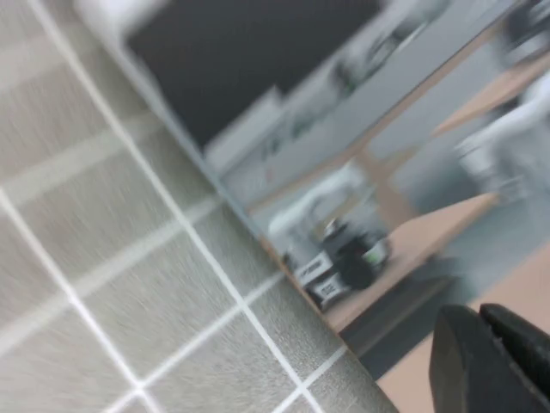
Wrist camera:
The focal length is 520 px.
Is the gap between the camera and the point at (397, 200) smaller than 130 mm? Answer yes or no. No.
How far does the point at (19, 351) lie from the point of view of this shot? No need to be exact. About 195 mm.
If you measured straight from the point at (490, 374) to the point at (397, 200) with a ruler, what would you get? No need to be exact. About 159 mm.
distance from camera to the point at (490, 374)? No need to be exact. About 81 mm.
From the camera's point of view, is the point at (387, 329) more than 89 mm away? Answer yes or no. Yes.
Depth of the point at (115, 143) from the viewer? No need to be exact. About 230 mm.
